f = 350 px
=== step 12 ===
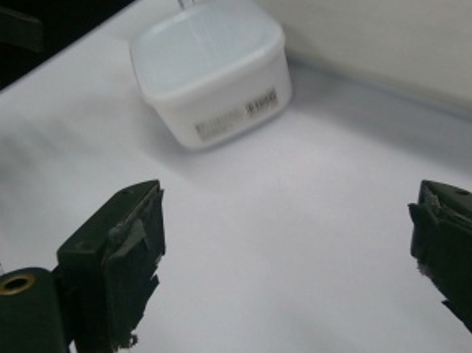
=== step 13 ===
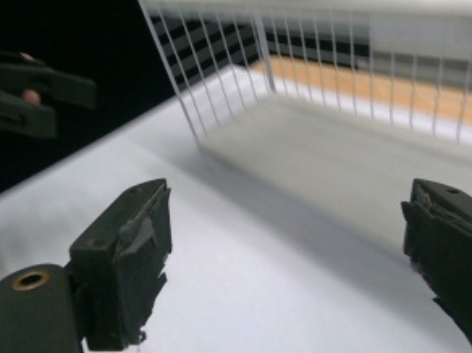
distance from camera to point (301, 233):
336 mm
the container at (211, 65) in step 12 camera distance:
251 mm
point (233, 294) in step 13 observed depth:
306 mm
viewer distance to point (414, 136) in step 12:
237 mm
